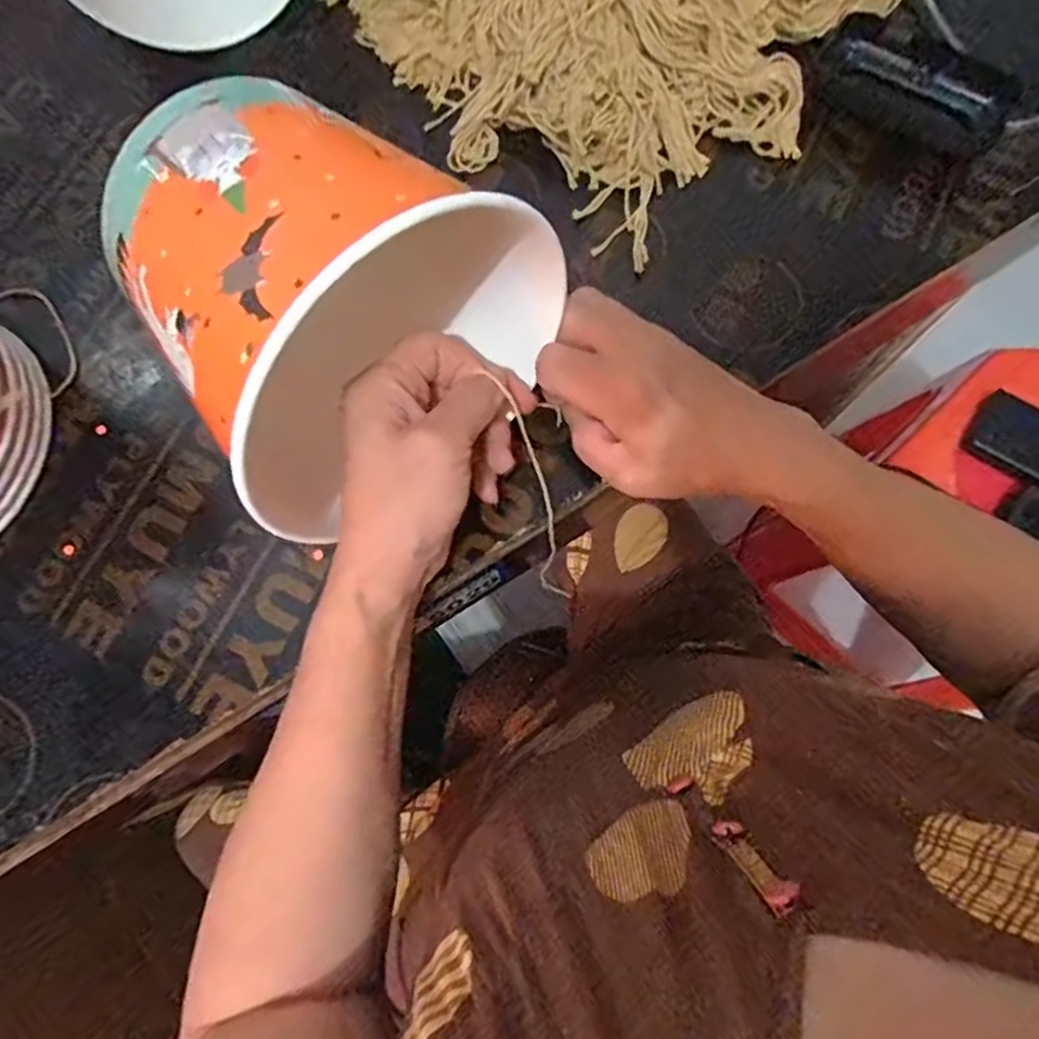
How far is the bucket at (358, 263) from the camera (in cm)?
27.0
